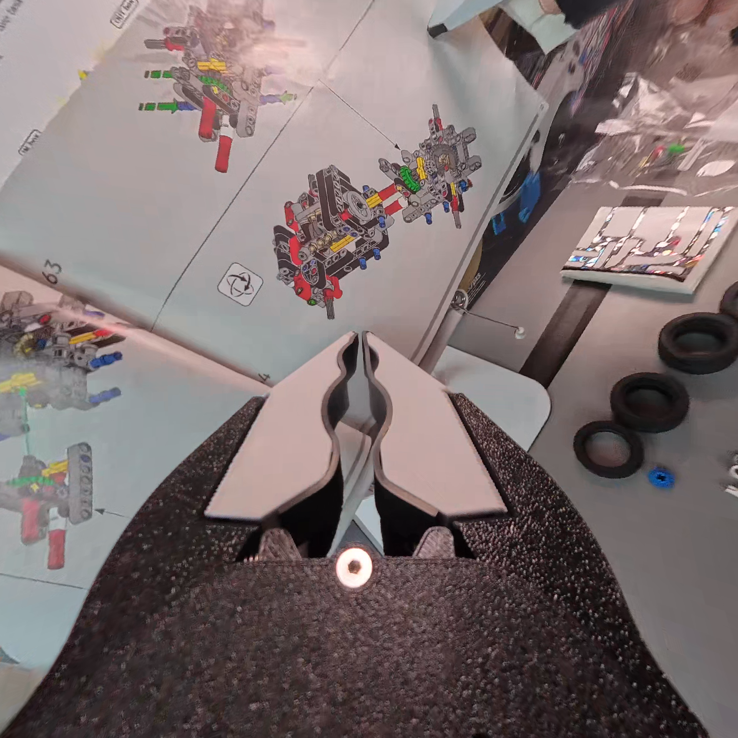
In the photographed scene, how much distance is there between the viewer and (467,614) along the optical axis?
4.7cm

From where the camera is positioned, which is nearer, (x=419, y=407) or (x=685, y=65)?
(x=419, y=407)

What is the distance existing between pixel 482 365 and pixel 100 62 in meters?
0.340

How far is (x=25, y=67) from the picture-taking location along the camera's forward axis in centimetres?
12.9

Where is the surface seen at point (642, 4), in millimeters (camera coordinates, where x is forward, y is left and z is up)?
(296, -262, 349)

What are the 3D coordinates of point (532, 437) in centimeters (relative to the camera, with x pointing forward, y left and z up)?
(28.2, -14.9, -6.2)

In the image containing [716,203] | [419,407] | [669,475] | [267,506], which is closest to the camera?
[267,506]

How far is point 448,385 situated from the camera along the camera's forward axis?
35.4cm

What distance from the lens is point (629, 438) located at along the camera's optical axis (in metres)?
0.233

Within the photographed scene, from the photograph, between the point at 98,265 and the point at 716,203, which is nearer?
the point at 98,265

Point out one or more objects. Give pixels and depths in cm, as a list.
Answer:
- foil sticker sheet (647,247): 28.0 cm
- instruction booklet (247,191): 14.2 cm
- bench (667,569): 20.5 cm

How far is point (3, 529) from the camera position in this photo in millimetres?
130

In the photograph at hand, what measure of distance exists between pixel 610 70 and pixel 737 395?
1.098 ft

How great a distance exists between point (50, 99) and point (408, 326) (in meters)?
0.185

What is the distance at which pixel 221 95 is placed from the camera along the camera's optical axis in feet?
0.454

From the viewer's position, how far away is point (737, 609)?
183 millimetres

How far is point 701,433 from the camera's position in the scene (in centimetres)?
22.0

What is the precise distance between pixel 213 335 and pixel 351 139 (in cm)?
11.9
